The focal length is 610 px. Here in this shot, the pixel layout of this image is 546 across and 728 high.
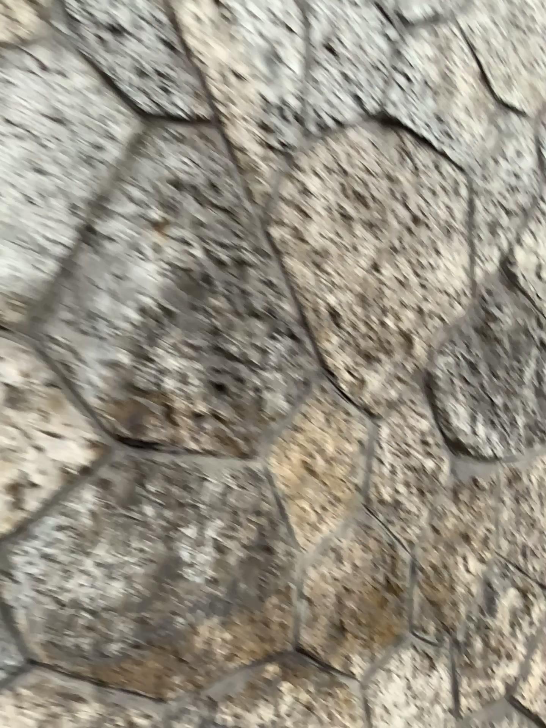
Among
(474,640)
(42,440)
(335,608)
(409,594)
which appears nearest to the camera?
(42,440)

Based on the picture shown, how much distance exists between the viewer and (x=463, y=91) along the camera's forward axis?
4.71ft

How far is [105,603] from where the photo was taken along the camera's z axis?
40.5 inches

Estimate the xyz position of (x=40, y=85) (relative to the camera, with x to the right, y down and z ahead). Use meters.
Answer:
(-0.38, -0.44, 1.00)

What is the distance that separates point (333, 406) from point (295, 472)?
15cm

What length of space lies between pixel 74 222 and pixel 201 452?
1.50ft

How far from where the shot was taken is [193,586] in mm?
1104

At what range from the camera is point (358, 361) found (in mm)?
1281

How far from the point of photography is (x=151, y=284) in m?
1.07

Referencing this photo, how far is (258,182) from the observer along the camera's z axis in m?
1.17

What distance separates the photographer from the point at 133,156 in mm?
1063

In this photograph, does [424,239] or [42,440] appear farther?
[424,239]

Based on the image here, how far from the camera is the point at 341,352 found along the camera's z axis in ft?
4.14

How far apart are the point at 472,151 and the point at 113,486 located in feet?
3.64

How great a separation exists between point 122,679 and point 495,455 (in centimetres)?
94

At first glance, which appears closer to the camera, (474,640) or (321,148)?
(321,148)

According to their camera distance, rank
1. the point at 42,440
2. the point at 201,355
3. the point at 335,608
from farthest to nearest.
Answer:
the point at 335,608 > the point at 201,355 > the point at 42,440

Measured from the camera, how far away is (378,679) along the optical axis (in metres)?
1.28

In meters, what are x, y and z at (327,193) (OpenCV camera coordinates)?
(0.11, -0.33, 1.25)

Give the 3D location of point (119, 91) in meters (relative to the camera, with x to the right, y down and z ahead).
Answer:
(-0.26, -0.46, 1.05)

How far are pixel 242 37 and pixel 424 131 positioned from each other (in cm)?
46

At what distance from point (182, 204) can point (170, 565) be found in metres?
0.65
